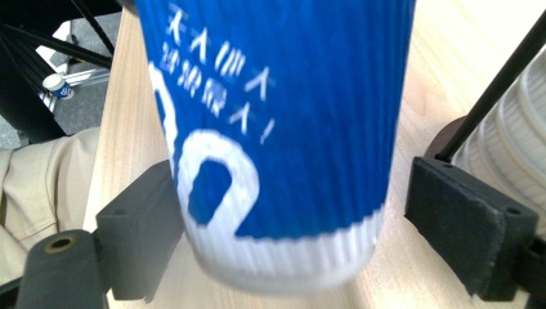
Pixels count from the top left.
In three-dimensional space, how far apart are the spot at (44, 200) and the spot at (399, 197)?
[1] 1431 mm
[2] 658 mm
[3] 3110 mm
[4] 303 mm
4
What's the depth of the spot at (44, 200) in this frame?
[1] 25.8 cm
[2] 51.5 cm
1
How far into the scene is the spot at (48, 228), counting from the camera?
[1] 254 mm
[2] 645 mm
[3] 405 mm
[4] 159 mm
1
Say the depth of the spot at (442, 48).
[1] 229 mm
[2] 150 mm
1
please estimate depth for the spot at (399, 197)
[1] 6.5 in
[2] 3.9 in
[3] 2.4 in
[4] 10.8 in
1
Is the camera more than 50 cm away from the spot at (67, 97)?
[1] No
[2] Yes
2
